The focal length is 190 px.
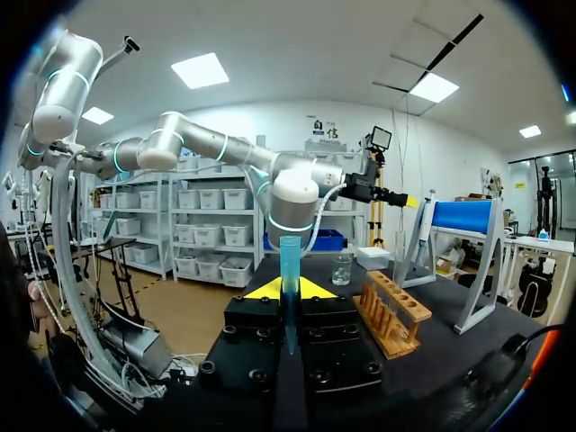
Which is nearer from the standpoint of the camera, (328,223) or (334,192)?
(334,192)

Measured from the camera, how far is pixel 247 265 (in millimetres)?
2084

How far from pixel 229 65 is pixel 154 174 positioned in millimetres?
1732

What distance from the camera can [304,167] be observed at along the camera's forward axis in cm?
45.9

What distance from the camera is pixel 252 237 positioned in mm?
2287

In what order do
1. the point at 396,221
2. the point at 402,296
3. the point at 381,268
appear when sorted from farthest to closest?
the point at 396,221, the point at 381,268, the point at 402,296

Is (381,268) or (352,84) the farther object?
(352,84)

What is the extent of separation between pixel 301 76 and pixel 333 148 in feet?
3.638

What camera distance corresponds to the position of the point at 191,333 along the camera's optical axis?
3.710 feet

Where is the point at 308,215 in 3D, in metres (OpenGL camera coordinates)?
(0.034, -0.011, -0.391)

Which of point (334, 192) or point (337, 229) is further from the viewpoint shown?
point (337, 229)

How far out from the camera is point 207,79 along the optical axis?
182.4 cm

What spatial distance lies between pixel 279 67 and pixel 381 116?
1740 mm

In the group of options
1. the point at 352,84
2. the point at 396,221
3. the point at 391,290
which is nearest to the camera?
the point at 391,290

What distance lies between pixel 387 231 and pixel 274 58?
271.6 centimetres

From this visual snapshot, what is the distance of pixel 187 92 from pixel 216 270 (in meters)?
2.502

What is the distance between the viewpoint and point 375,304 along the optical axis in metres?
0.332

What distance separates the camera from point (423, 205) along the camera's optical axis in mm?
476

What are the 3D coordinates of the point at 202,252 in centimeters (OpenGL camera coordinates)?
(-123.7, -58.4, -236.8)

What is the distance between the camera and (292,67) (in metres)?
1.791

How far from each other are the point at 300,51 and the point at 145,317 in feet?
10.057

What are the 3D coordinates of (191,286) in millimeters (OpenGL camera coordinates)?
(-1249, -951, -1983)

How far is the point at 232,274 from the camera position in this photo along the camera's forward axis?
6.212 feet
